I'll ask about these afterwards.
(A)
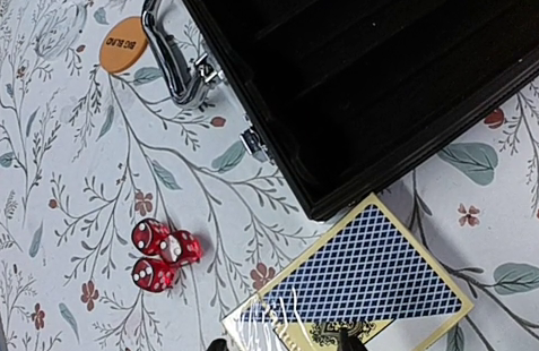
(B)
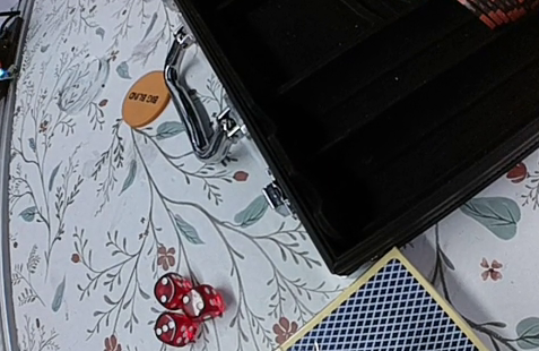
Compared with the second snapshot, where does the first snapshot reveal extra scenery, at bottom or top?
bottom
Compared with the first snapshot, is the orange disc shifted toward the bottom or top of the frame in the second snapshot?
bottom
